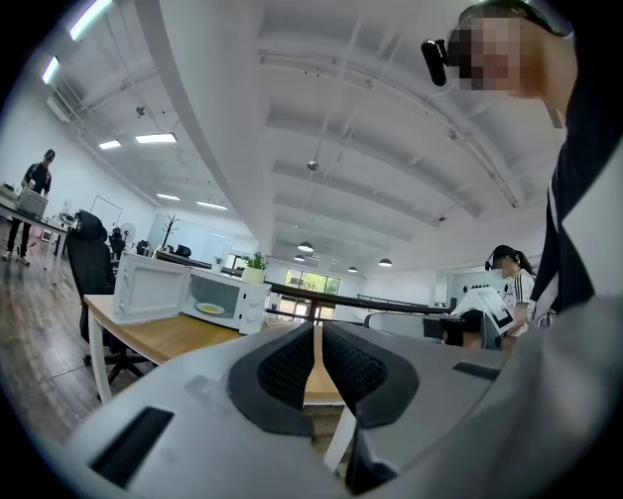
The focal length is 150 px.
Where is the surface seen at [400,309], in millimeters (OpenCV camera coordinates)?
(860, 579, 1273)

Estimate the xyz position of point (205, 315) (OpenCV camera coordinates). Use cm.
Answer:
(-52.6, 33.1, 62.2)

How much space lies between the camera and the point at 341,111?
1845 mm

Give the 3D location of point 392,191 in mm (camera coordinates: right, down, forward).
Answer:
(2102, -1505, 3487)

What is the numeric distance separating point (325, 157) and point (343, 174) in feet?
2.129

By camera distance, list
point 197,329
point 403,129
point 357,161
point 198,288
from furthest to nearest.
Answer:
point 357,161
point 403,129
point 198,288
point 197,329

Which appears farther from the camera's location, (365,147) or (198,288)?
(365,147)

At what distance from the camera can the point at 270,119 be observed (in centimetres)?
217.3

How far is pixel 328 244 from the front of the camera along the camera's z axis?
19.408ft

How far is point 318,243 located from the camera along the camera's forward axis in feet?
19.280

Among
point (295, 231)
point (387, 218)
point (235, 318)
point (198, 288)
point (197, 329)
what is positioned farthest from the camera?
point (295, 231)

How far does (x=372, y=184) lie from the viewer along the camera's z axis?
3.417m

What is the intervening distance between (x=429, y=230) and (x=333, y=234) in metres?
3.538

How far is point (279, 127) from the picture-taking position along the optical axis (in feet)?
7.243

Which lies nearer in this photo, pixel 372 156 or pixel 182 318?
pixel 182 318

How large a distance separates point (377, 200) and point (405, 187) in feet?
2.671

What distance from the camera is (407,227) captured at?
15.529 ft

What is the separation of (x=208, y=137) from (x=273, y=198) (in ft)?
11.551

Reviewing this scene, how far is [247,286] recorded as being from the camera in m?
0.688

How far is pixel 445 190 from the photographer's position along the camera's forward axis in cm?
268.4

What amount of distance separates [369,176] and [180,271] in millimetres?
3734

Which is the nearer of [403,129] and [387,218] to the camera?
[403,129]

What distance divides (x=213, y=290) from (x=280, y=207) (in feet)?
14.330
